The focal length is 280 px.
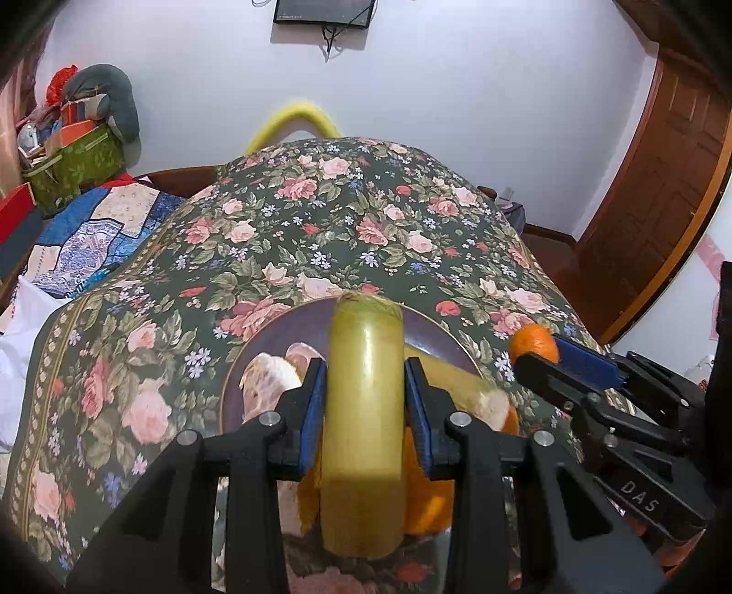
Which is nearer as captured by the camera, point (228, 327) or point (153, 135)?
point (228, 327)

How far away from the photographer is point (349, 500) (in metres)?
0.078

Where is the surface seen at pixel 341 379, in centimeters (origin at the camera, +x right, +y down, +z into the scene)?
(-1.0, 3.2, 10.2)

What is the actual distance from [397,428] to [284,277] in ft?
0.774

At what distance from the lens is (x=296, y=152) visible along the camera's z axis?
1.552 feet

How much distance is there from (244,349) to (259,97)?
1295 millimetres

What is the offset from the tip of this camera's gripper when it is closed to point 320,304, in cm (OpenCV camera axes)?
(-3.7, -2.7, 9.2)

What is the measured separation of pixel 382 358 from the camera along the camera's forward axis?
0.346ft

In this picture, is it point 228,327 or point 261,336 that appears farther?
point 228,327

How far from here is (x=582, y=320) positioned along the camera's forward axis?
1.286 meters

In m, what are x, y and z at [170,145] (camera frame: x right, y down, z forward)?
(-1.003, -0.768, 1.026)

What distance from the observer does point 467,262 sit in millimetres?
370

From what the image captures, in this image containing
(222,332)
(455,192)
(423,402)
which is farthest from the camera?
(455,192)

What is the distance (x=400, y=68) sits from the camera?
38.03 inches

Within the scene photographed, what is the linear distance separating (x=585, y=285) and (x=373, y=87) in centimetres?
184.3

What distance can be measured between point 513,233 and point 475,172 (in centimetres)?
116.2

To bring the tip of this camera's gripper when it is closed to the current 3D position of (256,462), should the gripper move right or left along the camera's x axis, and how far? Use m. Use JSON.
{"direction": "left", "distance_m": 0.028}

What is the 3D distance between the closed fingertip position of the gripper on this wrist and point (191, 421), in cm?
13.1

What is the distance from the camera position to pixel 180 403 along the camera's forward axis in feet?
0.510

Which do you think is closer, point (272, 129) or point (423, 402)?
point (423, 402)

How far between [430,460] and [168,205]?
87.1 cm

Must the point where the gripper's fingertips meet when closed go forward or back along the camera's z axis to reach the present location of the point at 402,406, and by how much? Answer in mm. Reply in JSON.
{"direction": "back", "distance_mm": 29}

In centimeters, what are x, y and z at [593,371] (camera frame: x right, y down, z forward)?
(13.2, 4.4, 12.0)

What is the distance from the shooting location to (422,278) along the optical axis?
1.071ft

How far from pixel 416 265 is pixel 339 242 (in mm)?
102

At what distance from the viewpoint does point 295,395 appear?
0.302ft

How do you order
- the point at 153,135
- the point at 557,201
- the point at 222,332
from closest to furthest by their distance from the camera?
the point at 222,332 → the point at 153,135 → the point at 557,201
